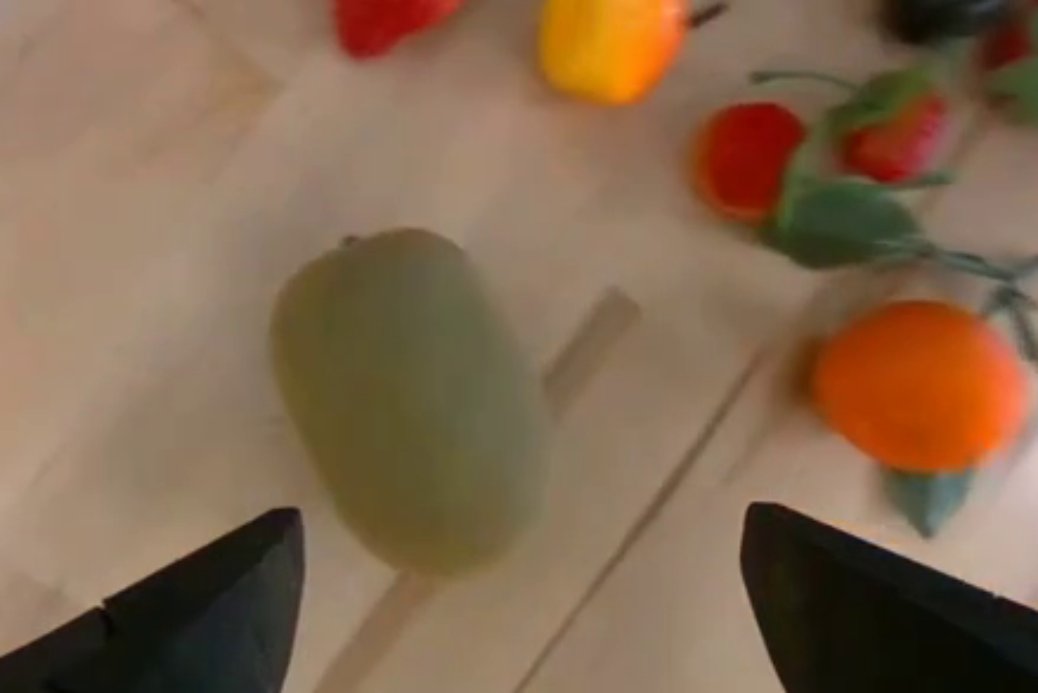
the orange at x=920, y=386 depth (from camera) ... 0.170 metres
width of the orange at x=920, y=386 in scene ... 0.044 metres
